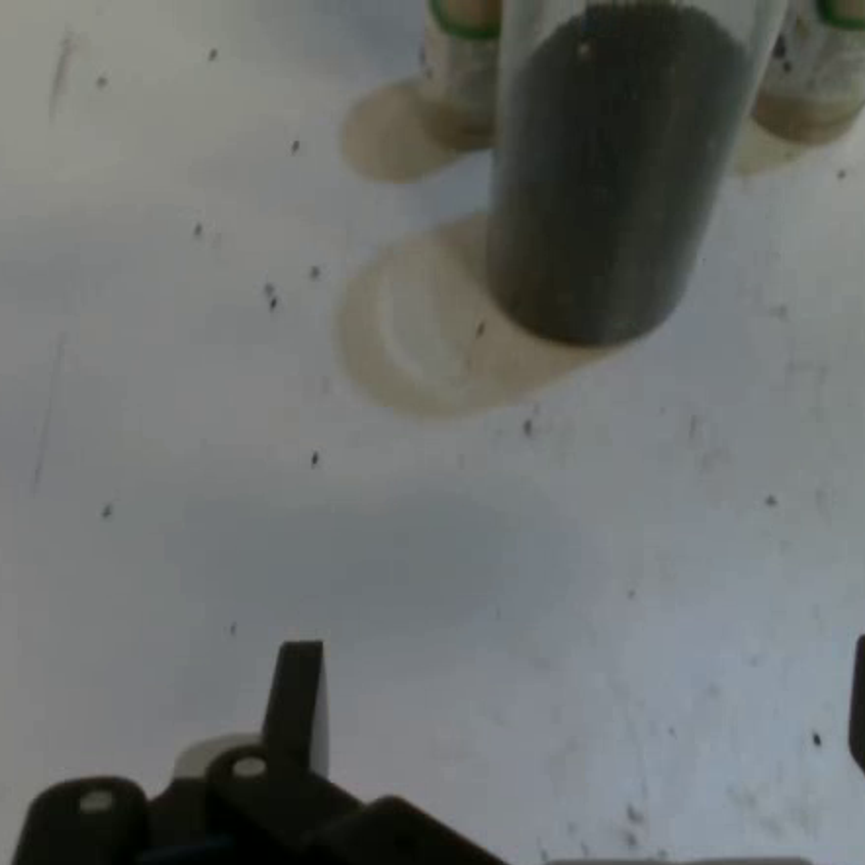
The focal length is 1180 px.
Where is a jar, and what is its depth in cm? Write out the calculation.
Position in the image: (609, 177)
Endpoints: (493, 161), (723, 176)
Apparent size = √((723 − 493)² + (176 − 161)²) = 230 px
Real size ≈ 6.1 cm
Distance from the camera = focal length × real size / apparent size = 1180 × 6.1 / 230 = 31.3 cm
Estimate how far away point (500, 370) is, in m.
0.376
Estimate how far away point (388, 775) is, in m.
0.331
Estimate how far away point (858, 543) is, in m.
0.346
